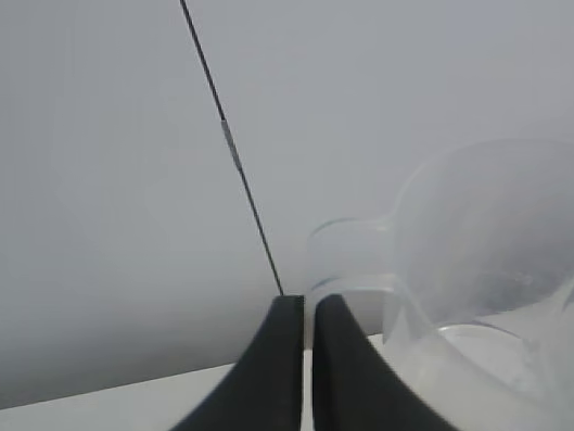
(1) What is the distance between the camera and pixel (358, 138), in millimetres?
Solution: It's roughly 459 mm from the lens.
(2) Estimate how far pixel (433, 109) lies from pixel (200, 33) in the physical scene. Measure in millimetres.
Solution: Around 189 mm, point to point.
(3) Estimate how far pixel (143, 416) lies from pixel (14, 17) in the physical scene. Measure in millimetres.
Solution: Straight line: 342 mm.
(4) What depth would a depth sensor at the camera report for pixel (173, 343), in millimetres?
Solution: Pixel (173, 343) sits about 605 mm away.
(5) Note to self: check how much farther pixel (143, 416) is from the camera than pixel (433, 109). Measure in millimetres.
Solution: 73 mm, approximately.
